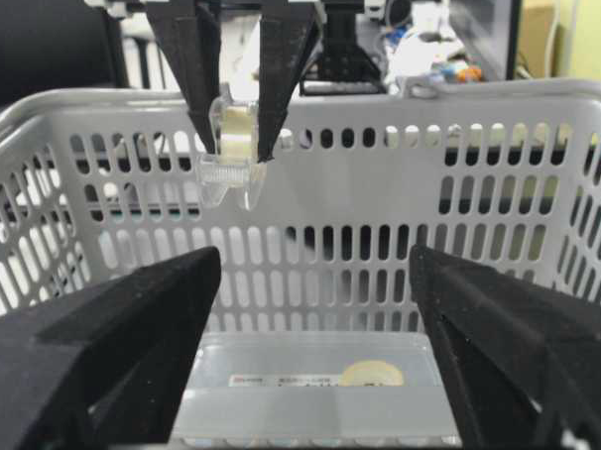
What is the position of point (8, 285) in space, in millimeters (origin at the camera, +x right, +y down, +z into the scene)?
(-151, 32, 334)

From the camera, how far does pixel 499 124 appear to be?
40.0cm

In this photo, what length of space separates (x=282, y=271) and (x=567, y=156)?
19.7cm

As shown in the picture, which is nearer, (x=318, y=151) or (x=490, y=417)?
(x=490, y=417)

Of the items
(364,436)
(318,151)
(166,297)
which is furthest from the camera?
(318,151)

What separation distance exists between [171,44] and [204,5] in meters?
0.021

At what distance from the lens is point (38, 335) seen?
0.089 meters

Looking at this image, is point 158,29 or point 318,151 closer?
point 158,29

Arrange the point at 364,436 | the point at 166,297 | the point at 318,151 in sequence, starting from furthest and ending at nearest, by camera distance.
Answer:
the point at 318,151 > the point at 364,436 > the point at 166,297

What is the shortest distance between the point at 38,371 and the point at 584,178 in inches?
14.97

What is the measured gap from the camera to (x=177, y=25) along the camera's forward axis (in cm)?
25.8

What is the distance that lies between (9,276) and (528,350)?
12.46 inches

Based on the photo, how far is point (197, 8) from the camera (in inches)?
10.14

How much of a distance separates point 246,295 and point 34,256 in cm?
13.8

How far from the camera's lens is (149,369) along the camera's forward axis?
0.407ft

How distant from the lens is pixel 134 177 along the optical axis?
0.419 m

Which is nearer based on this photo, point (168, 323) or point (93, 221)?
point (168, 323)

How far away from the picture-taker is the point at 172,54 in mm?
262

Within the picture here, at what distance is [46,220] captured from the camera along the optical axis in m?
0.396

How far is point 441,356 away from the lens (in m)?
0.131

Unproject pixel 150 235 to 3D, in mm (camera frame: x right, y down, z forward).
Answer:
(-101, 7, 434)

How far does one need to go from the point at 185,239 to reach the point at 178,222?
0.013m

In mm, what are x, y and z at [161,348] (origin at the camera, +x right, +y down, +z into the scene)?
(-27, 24, 126)
